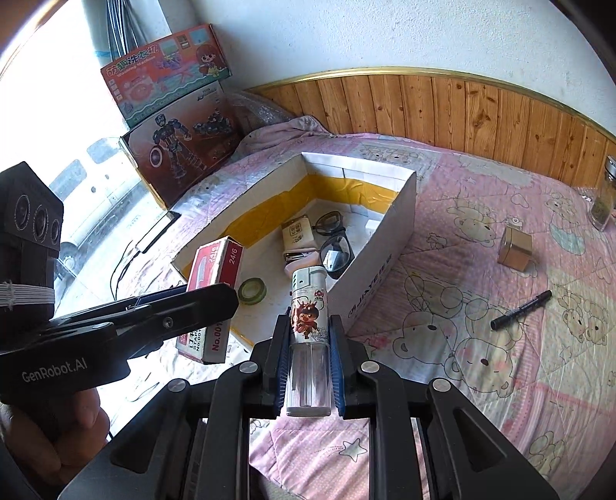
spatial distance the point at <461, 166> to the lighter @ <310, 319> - 23.3 inches
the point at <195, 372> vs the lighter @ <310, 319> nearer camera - the lighter @ <310, 319>
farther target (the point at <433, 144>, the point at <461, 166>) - the point at <433, 144>
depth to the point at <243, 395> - 2.7 inches
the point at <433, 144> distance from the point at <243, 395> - 29.1 inches
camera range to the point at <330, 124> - 28.5 inches
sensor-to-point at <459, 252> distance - 12.8 inches
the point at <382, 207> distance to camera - 15.1 inches
